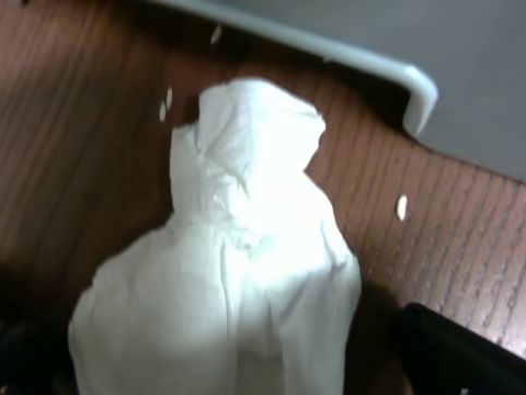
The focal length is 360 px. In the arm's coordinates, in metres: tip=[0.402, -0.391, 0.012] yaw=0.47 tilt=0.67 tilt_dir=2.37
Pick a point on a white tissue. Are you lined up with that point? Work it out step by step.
White tissue: at (213, 314)
Going straight down, the gripper lands at: (225, 324)
Offset right in the picture ≈ 0.001 m
Offset up in the picture ≈ 0.004 m
Picture right, in the arm's axes = (cos(yaw), sin(yaw)) = (cos(0.47), sin(0.47)) = (0.892, 0.453)
Picture up, in the arm's axes = (-sin(yaw), cos(yaw)) = (-0.453, 0.892)
Move = offset right × picture right + offset up × picture up = 0.001 × (0.892, 0.453) + 0.004 × (-0.453, 0.892) = (-0.001, 0.004) m
Target = tip + move = (0.402, -0.391) + (-0.001, 0.004) = (0.401, -0.387) m
Length of the move = √((-0.001)² + 0.004²) = 0.004 m
Lined up (within 0.02 m)? 0.004 < 0.02, so yes
